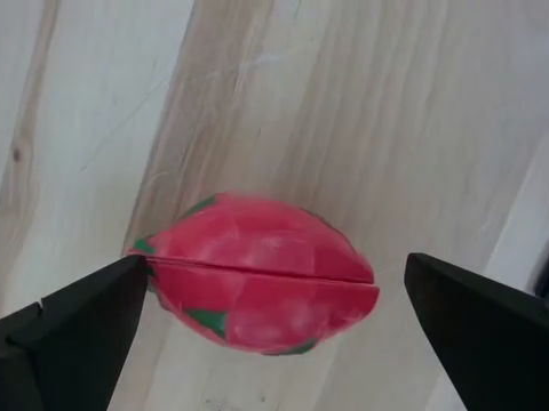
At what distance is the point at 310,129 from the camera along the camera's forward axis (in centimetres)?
13.7

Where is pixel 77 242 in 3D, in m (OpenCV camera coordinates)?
(-0.073, 0.014, 0.131)

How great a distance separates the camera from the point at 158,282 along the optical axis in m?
0.098

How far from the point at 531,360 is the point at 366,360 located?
0.093 m

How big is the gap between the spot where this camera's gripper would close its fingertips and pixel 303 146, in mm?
51

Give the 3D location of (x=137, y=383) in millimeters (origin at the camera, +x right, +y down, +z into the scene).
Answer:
(-54, 71, 142)

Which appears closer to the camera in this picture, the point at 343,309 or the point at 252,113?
the point at 343,309

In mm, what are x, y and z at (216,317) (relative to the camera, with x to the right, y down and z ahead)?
(-14, 28, 91)

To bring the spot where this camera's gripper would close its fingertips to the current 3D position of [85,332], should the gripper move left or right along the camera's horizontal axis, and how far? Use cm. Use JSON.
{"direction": "left", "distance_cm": 3.9}

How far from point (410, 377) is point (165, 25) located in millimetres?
167

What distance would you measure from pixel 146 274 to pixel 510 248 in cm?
14.2

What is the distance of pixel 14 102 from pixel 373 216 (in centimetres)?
13.6

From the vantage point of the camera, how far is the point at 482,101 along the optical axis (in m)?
0.145

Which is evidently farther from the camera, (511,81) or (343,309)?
(511,81)

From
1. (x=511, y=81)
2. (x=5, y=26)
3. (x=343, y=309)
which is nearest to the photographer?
(x=343, y=309)

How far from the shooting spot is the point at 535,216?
15.5cm

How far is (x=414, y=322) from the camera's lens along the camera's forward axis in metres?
0.155

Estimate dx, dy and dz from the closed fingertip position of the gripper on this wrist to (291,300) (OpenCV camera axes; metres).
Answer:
(0.003, 0.003, -0.019)

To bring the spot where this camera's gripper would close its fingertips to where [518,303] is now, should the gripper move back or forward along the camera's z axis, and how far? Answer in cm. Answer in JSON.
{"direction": "back", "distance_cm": 3.4}

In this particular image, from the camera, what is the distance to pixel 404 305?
153 mm

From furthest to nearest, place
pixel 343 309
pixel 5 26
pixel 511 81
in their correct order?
pixel 511 81 → pixel 5 26 → pixel 343 309

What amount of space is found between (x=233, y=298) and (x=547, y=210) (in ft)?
0.451

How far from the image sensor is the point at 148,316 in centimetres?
13.8

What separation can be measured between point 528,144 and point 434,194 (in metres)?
0.042

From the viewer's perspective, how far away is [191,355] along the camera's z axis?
0.143 m

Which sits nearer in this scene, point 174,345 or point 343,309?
point 343,309

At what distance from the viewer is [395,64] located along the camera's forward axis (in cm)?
13.8
